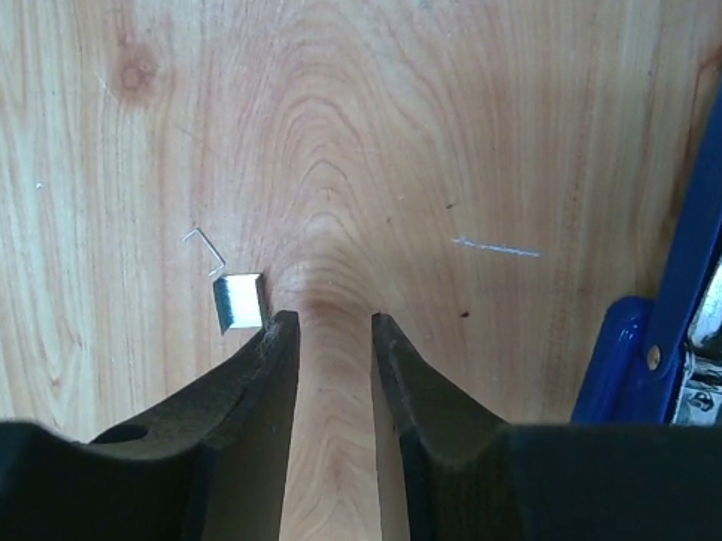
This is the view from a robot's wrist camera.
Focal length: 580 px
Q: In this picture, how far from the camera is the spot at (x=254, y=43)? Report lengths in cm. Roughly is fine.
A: 14 cm
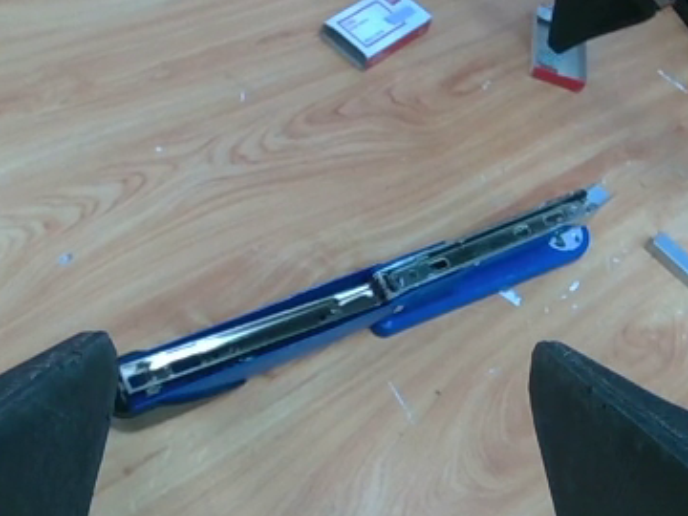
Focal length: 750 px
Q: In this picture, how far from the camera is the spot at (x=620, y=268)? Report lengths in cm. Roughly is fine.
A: 44 cm
